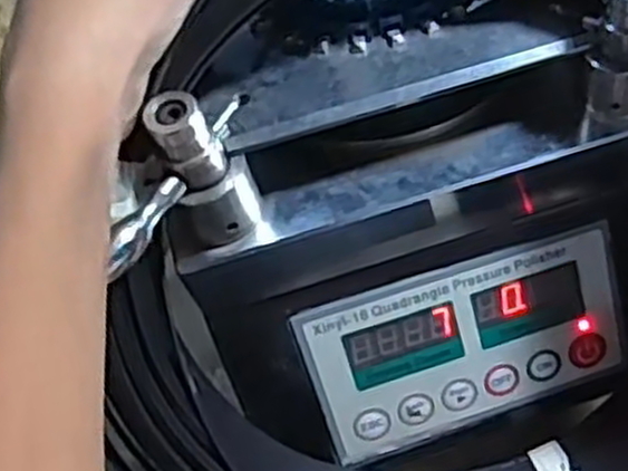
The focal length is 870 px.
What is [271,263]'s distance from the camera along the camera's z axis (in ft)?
1.374

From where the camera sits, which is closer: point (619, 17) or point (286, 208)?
point (619, 17)

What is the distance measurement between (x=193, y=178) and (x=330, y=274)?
0.120 metres

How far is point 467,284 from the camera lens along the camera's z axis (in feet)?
1.298

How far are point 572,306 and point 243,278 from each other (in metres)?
0.155

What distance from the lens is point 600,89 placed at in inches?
13.74

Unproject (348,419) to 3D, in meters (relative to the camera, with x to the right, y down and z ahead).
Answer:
(0.017, 0.087, 0.418)

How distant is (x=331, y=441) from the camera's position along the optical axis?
423 millimetres

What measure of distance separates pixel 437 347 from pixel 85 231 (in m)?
0.188

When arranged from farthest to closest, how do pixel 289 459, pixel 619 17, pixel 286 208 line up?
pixel 289 459 → pixel 286 208 → pixel 619 17

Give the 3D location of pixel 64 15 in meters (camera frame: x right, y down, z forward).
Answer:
(-0.075, -0.068, 0.284)

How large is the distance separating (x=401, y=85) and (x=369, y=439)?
17.7 centimetres

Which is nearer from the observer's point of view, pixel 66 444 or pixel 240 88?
pixel 66 444

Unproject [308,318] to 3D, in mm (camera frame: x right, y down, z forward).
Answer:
(-2, 37, 395)

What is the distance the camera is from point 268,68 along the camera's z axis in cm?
34.9

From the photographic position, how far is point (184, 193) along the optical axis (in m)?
0.329

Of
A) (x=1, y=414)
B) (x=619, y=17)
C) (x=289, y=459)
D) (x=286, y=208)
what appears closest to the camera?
(x=1, y=414)

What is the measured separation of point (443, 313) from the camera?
1.319 feet

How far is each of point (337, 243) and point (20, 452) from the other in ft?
0.690

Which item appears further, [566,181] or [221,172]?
[566,181]

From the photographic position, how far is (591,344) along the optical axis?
1.359 ft

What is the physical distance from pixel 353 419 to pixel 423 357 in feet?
0.146

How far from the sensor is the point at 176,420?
360 mm
